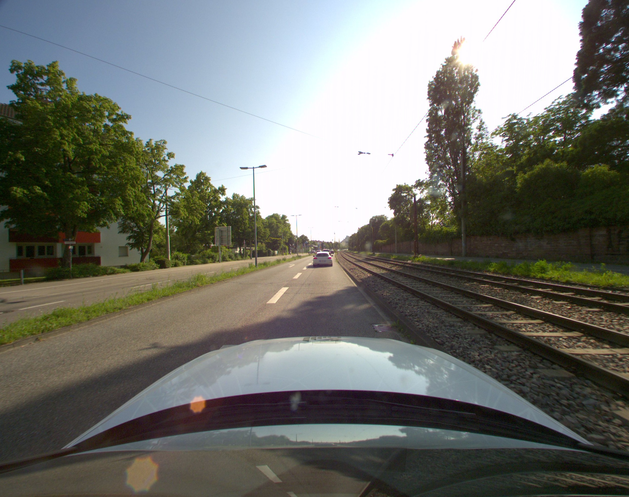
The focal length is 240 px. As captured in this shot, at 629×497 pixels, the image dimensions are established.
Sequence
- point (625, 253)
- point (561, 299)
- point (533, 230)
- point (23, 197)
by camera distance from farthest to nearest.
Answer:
1. point (533, 230)
2. point (23, 197)
3. point (625, 253)
4. point (561, 299)

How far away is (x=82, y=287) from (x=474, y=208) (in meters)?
29.7

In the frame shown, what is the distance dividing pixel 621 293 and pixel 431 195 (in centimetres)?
2119

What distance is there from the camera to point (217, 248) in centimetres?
4017

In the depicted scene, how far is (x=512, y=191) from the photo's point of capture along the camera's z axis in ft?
60.4

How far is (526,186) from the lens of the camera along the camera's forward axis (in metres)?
16.4

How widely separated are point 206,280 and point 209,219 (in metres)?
37.7

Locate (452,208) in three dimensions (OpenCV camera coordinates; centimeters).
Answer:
(1458, -413, 2573)

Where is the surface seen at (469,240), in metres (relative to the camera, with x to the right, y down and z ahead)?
(15.53, -0.68, 24.25)

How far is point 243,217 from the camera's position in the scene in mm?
50506

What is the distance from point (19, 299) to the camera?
32.2 ft

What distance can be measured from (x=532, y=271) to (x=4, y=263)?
38.6 metres

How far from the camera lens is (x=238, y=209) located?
166ft

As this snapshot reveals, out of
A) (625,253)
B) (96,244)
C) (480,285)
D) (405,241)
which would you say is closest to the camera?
(480,285)

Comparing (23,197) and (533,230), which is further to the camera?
(533,230)

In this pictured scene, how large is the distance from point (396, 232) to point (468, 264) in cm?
3553

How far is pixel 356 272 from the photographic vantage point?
15.1m

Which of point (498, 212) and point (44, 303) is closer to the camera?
point (44, 303)

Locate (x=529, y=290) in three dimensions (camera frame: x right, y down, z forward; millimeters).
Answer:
(5943, 1217, 6654)

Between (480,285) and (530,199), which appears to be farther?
(530,199)

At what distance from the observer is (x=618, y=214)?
11012mm

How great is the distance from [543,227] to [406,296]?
14395 millimetres

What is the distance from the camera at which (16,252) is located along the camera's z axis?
2145 centimetres
